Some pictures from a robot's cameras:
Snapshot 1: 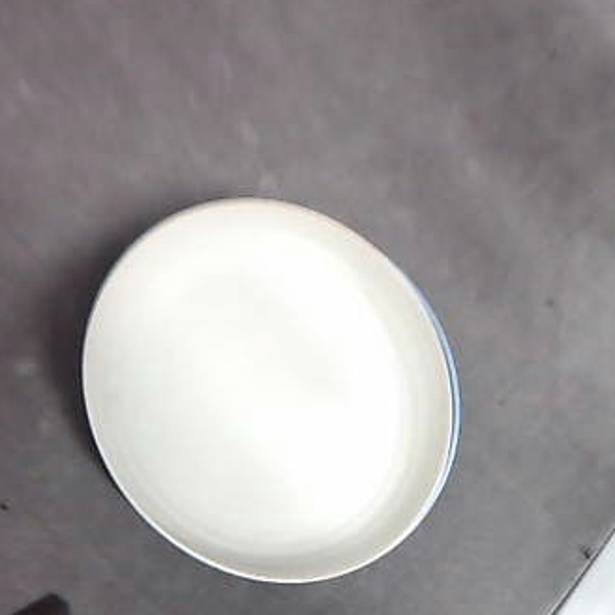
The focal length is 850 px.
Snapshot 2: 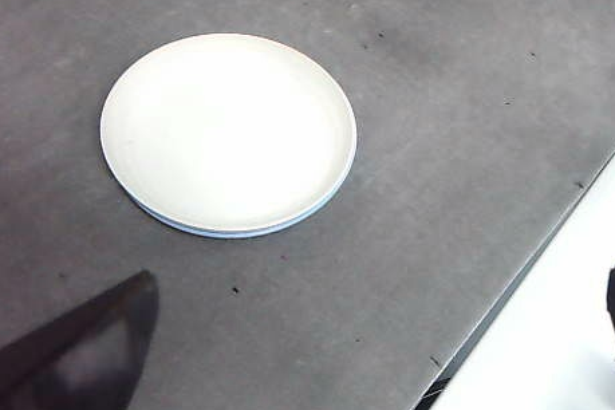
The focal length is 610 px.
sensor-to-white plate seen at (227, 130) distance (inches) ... 20.8
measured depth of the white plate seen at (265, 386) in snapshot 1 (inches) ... 18.3
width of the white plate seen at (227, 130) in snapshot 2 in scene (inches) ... 8.3
